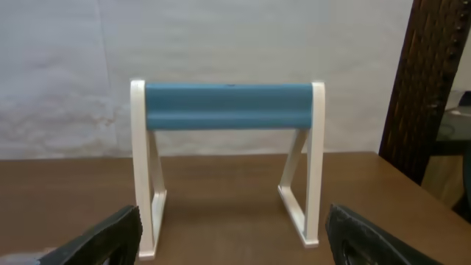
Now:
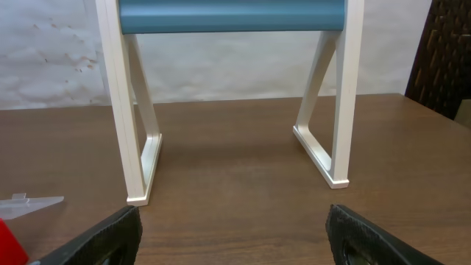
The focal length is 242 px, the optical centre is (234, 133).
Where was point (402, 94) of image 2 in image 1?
[376, 153]
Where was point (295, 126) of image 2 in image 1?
[279, 186]
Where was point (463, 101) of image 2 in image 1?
[431, 157]
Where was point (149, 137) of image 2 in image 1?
[156, 194]
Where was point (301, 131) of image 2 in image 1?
[284, 191]
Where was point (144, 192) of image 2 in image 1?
[153, 248]
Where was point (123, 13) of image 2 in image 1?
[149, 117]
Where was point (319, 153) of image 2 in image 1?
[296, 214]
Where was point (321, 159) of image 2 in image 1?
[298, 219]
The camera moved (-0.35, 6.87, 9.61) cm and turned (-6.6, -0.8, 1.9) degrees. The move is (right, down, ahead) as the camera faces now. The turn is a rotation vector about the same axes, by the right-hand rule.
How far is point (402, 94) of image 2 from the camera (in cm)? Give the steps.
Same point in image 1: (376, 153)
Lens distortion: small
Without the rotation = (376, 153) rotated by (6.6, 0.8, -1.9) degrees = (380, 120)
Disparity in y = 120 - 94 = 26 px
Pixels from centre = 120 - 133 = -13 px
Depth = (focal length * move down - pixels from centre * move ahead) / disparity = (242 * 6.87 - (-13) * 9.61) / 26 = (1662.54 - (-124.93)) / 26 = 1787.47 / 26 = 68.7 cm
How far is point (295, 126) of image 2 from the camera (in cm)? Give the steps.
Same point in image 1: (279, 186)
Lens distortion: small
Without the rotation = (279, 186) rotated by (6.6, 0.8, -1.9) degrees = (283, 156)
Disparity in y = 156 - 126 = 30 px
Pixels from centre = 156 - 133 = 23 px
Depth = (focal length * move down - pixels from centre * move ahead) / disparity = (242 * 6.87 - 23 * 9.61) / 30 = (1662.54 - 221.03) / 30 = 1441.51 / 30 = 48.1 cm
